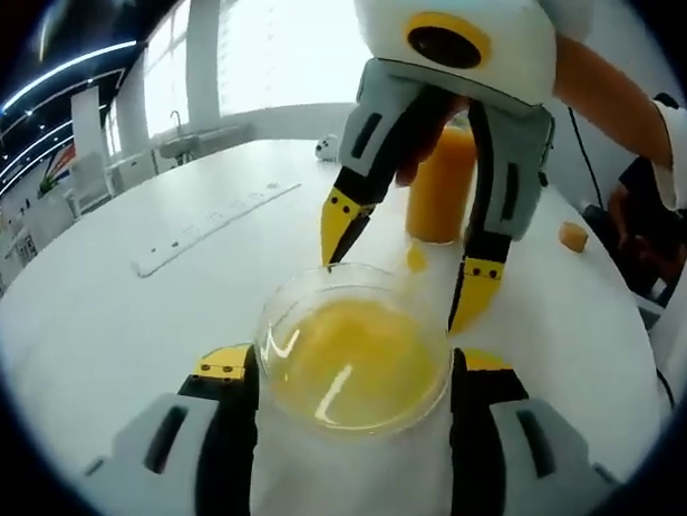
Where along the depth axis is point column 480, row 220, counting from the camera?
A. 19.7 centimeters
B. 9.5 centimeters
B
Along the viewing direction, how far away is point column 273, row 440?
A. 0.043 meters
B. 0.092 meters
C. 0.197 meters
B
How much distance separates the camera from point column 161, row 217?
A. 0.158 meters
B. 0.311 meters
B
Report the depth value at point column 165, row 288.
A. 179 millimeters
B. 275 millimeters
A
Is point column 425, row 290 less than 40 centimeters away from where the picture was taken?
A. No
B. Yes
B
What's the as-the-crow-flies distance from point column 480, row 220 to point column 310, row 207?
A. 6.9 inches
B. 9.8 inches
B
